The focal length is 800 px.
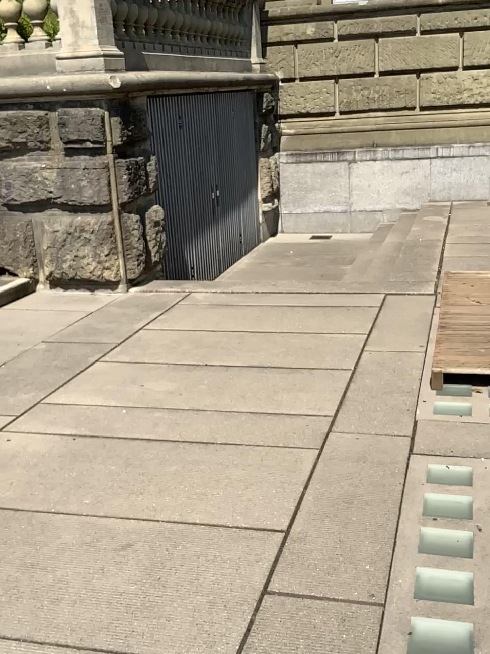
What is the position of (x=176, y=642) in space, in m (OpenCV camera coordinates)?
(-0.20, 0.94, 2.38)

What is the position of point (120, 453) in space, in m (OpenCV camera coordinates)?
(-0.58, 0.59, 3.71)

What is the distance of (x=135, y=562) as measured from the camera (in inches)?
110

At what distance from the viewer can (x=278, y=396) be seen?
431 cm

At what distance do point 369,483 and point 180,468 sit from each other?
82cm

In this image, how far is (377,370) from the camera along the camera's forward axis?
15.2ft

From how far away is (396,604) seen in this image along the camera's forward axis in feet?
8.26

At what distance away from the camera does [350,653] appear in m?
2.31

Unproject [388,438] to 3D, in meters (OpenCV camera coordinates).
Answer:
(0.67, 0.52, 3.72)

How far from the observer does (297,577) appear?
2681 mm

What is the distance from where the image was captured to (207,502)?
3.20 m

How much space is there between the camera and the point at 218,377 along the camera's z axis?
15.4 feet

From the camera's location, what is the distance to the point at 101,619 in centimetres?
251
